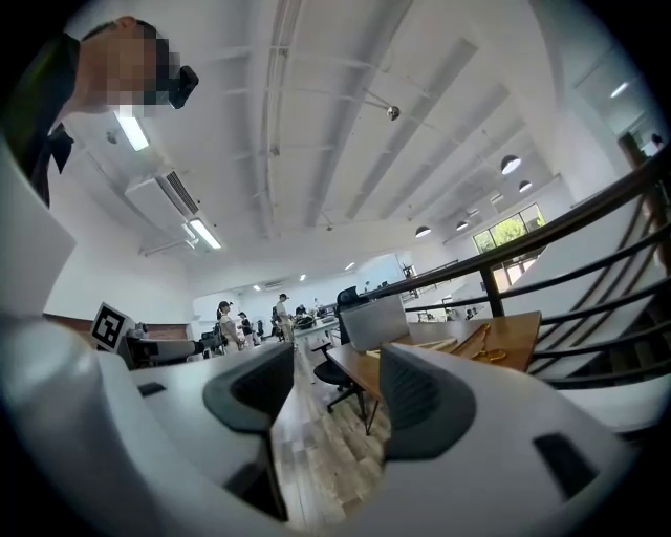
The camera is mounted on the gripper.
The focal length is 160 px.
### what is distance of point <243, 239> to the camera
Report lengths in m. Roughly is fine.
4.1 m.

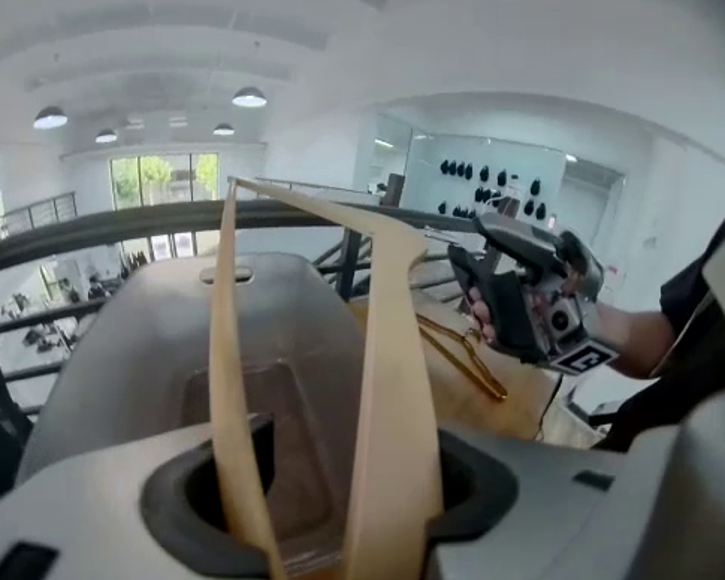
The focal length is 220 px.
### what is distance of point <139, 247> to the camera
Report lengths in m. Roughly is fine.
4.8 m.

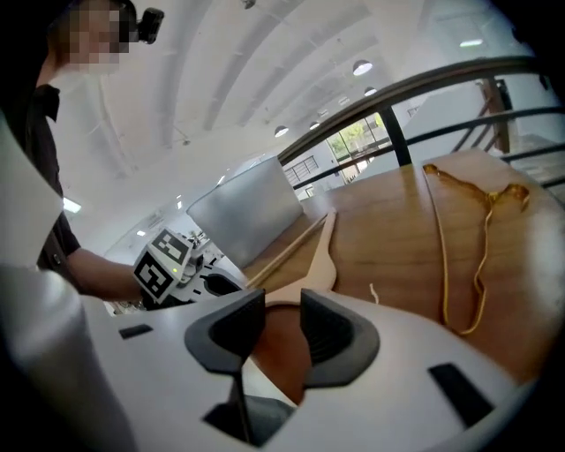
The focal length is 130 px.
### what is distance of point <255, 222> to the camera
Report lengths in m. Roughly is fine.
0.4 m.

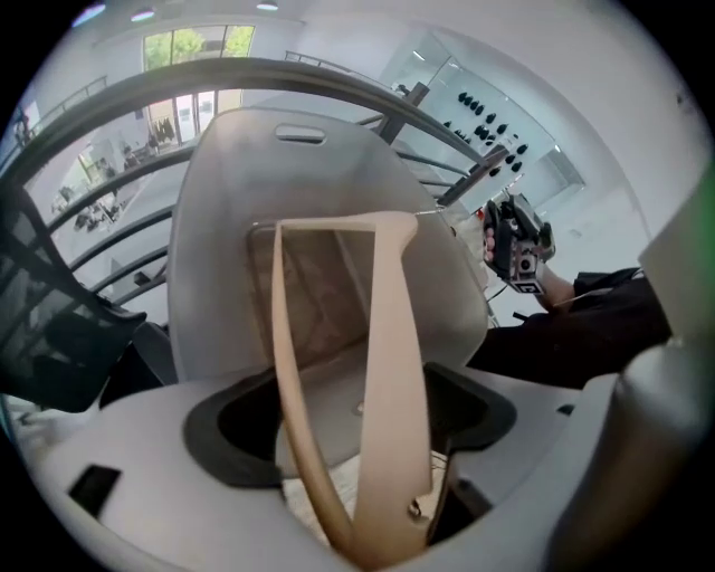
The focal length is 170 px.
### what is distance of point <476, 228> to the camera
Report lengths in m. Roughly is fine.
2.9 m.

